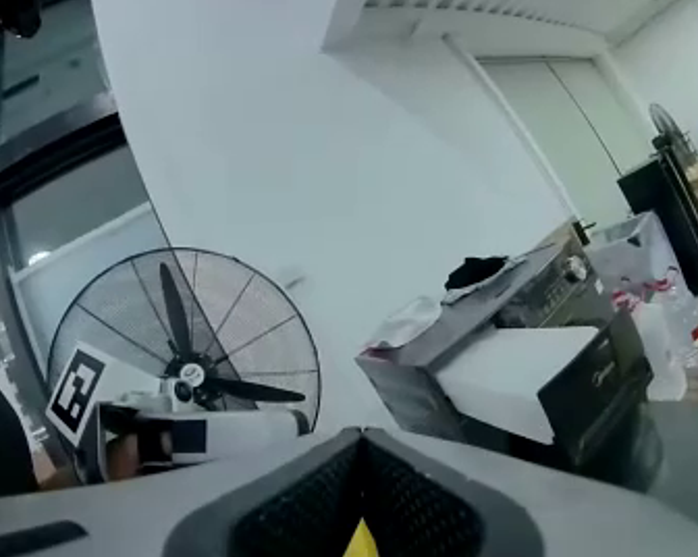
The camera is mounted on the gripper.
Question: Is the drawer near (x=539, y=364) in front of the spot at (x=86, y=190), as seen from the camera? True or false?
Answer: true

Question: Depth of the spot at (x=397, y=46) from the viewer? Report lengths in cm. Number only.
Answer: 187.1

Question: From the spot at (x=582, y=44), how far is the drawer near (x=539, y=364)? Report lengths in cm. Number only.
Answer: 526.4

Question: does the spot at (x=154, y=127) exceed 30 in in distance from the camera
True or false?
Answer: true

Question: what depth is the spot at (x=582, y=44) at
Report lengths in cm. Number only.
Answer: 311.5

